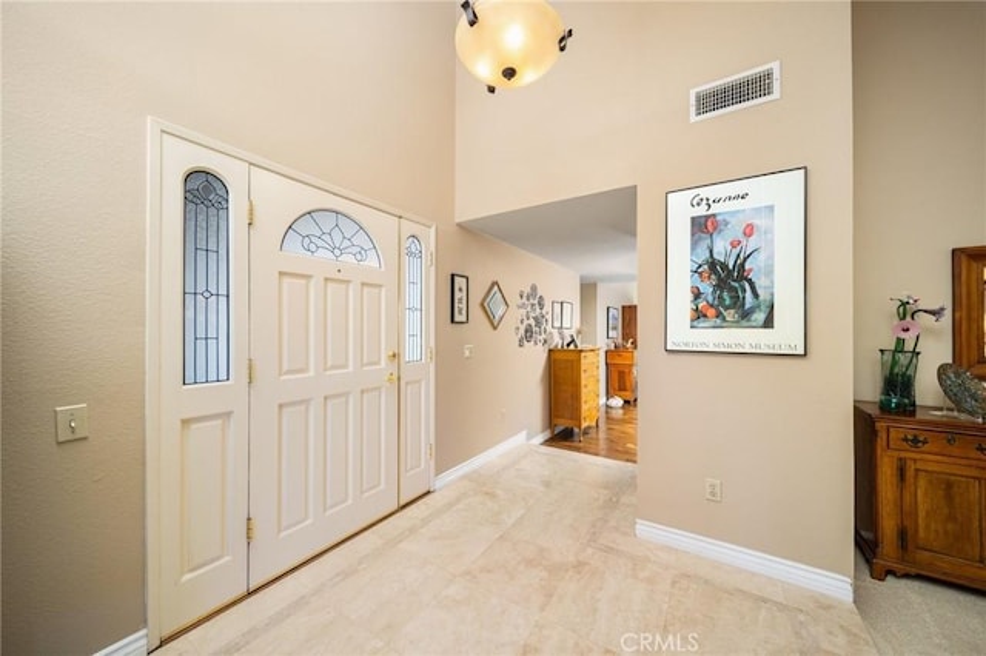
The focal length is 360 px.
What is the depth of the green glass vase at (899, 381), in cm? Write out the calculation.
Opposite edges: (900, 350), (895, 414)
Actual size ~ 33.6 cm
Size in pixels = sqrt((900 - 895)**2 + (414 - 350)**2) = 64 px
Depth = focal length * actual size / size in pixels = 360 * 33.6 / 64 = 189.0 cm
